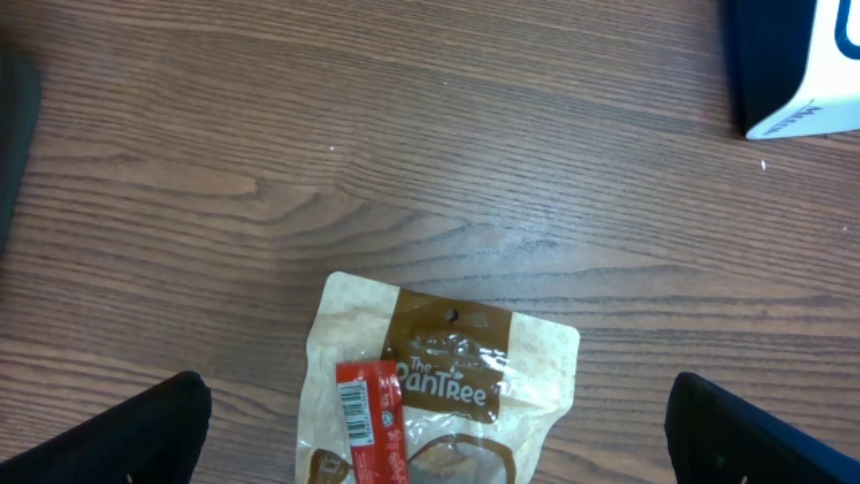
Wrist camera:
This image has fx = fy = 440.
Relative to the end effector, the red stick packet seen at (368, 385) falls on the left.
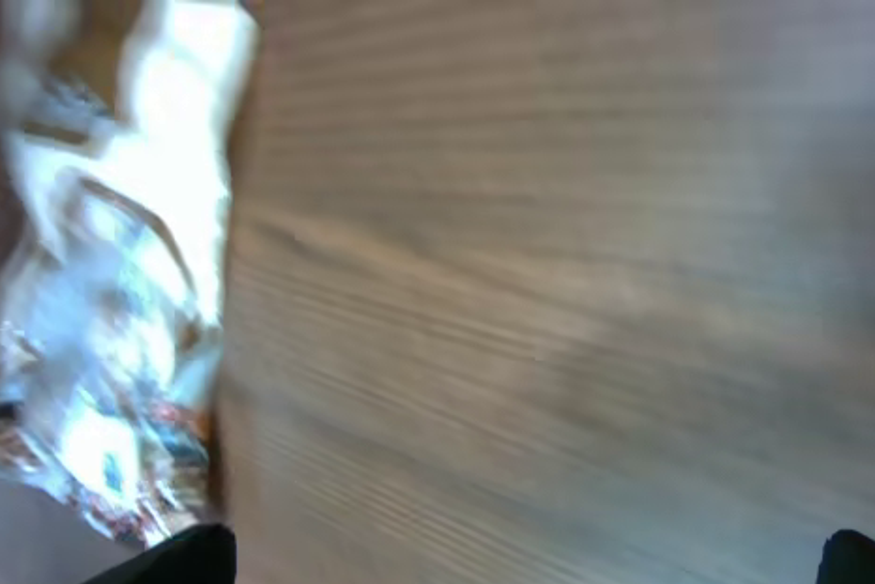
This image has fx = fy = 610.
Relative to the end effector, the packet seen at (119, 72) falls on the left.
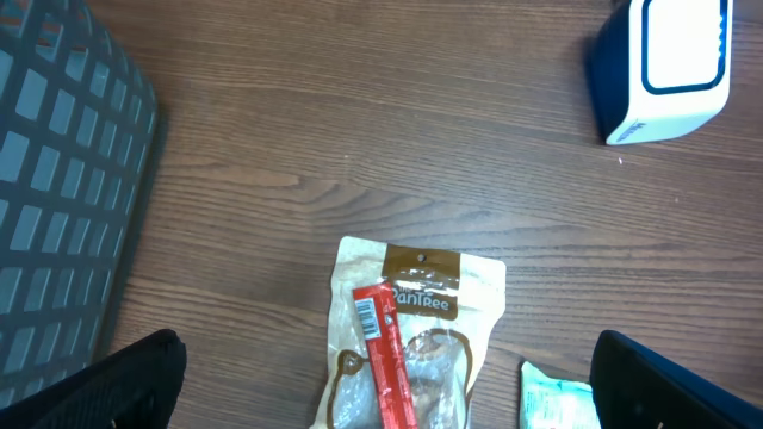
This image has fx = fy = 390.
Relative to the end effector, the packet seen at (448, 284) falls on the right.
